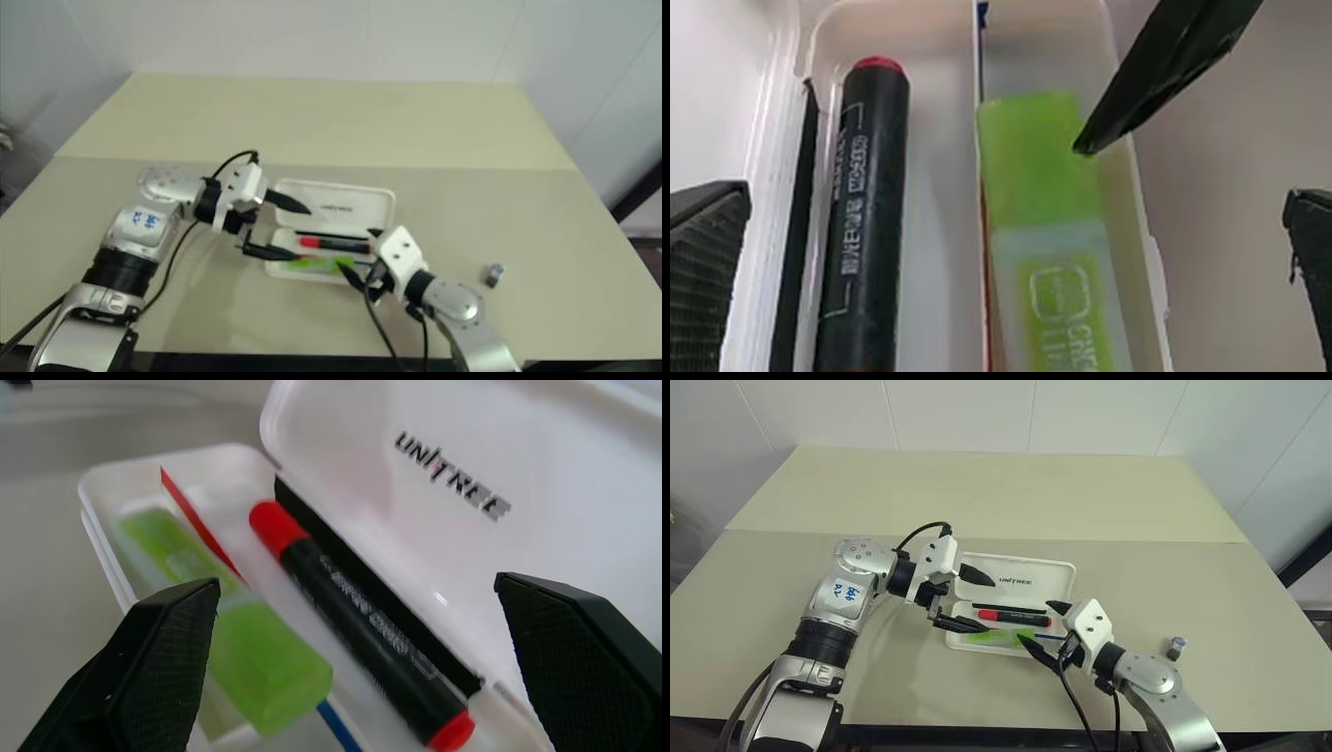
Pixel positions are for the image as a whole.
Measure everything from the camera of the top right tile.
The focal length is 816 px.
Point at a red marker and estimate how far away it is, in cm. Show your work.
Position in the image: (854, 321)
Edge pixels: (821, 303), (897, 309)
Span in pixels = √((897 − 821)² + (309 − 303)²) = 76 px
True span ≈ 1.7 cm
Distance = focal length × true span / span in pixels = 816 × 1.7 / 76 = 18.3 cm
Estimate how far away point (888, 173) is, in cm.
20.6
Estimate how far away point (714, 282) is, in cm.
9.0
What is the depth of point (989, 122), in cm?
19.6
